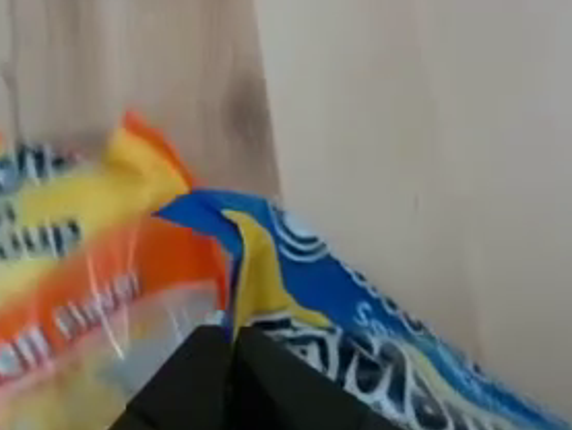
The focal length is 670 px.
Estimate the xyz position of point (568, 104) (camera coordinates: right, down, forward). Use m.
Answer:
(0.079, -0.031, 0.208)

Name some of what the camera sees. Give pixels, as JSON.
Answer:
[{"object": "blue Maruchan packet", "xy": [407, 410]}]

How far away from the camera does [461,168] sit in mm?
203

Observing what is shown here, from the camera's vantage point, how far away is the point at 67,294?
0.548 ft

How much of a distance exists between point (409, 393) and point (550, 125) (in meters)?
0.10

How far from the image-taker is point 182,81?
0.21m

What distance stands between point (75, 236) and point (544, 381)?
0.419 feet

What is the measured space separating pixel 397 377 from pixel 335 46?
0.11m

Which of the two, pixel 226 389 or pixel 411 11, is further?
pixel 411 11

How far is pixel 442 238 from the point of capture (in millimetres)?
198

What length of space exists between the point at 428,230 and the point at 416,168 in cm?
1.9

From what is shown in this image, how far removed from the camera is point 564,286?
0.19 m

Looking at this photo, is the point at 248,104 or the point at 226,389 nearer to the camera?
the point at 226,389

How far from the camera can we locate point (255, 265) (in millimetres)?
162

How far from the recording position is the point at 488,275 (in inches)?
7.64

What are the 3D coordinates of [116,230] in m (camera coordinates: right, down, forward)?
(-0.044, 0.004, 0.171)

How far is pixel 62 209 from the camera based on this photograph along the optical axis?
0.17 metres

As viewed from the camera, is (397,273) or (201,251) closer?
(201,251)
